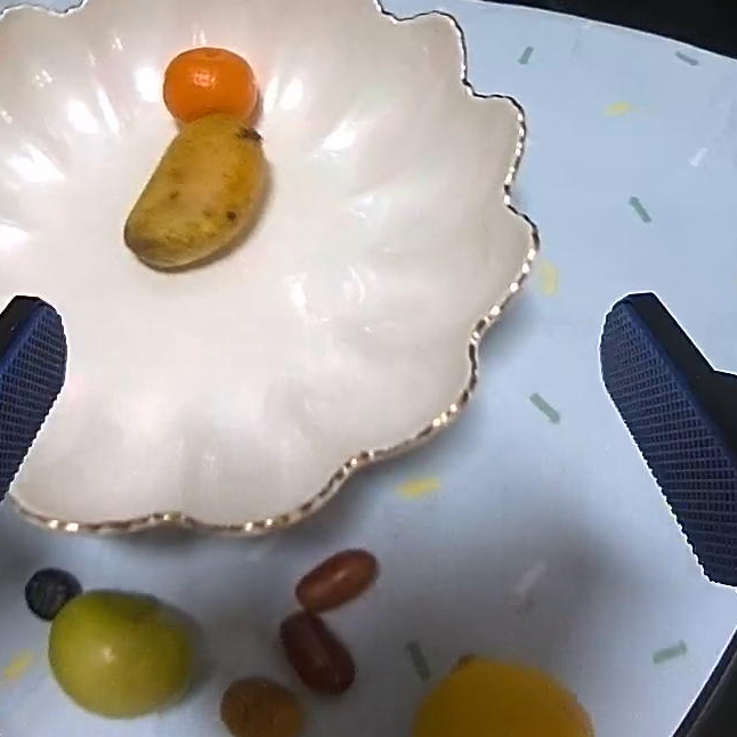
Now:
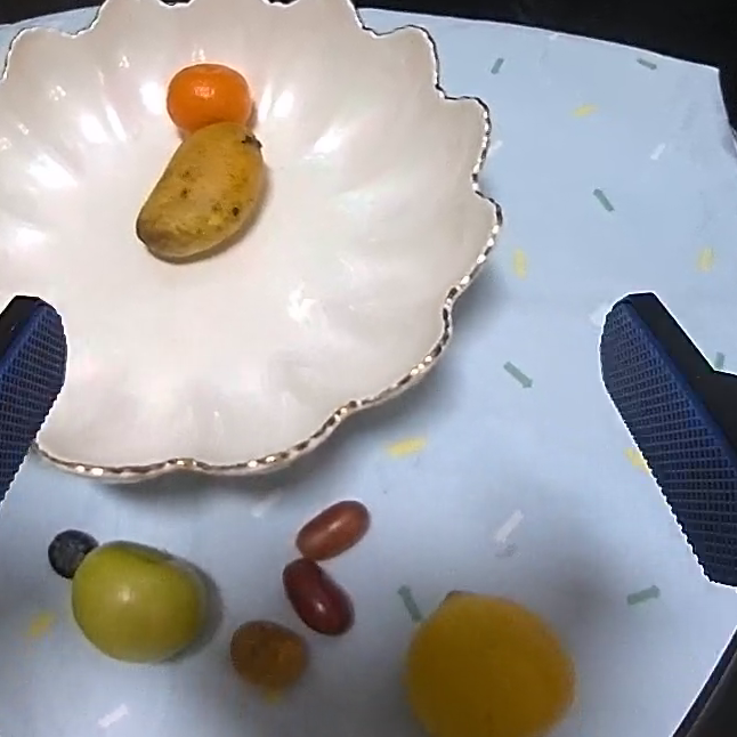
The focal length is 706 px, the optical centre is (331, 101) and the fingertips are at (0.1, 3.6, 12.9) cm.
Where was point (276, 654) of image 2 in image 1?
[270, 716]
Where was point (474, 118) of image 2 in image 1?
[506, 119]
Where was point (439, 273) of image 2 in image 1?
[464, 295]
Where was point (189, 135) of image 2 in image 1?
[186, 126]
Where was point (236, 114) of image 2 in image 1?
[239, 104]
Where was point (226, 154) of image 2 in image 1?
[219, 152]
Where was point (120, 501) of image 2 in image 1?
[103, 539]
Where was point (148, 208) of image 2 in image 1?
[136, 211]
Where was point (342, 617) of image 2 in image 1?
[343, 675]
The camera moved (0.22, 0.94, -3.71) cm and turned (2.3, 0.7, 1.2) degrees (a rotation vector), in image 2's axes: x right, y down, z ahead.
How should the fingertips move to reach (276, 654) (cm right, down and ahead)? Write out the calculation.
Same point in image 1: (270, 716)
Lens distortion: too large to triangulate
Depth ≈ 18.5 cm
Right of the camera ≈ -1.9 cm
Down from the camera ≈ 18.8 cm
Offset = (right, down, depth) - fingertips = (-1.9, 18.8, 18.5) - (0.1, 3.6, 12.9) = (-2.0, 15.2, 5.6) cm
Would closing now pinch that exact spot? no
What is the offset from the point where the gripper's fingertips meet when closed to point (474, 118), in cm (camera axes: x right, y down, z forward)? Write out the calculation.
Same point in image 1: (506, 119)
Lens distortion: small
With the camera's turn undone = (506, 119) rotated by (-2.3, -0.7, -1.2) degrees = (498, 144)
Parallax in y = 144 - 118 = 26 px
Pixels from centre = 144 - 101 = 43 px
Depth = (focal length · move down - pixels from centre · move ahead) / parallax = (706 · 0.94 - 43 · (-3.71)) / 26 = (663.64 - (-159.53)) / 26 = 823.17 / 26 = 31.7 cm
Right of the camera = (x - centre x) · depth / focal length = (474 - 331) · 31.7 / 706 = 6.4 cm
Down from the camera = (y - centre y) · depth / focal length = (118 - 101) · 31.7 / 706 = 0.8 cm
Offset = (right, down, depth) - fingertips = (6.4, 0.8, 31.7) - (0.1, 3.6, 12.9) = (6.3, -2.8, 18.8) cm
Would closing now pinch that exact spot? no
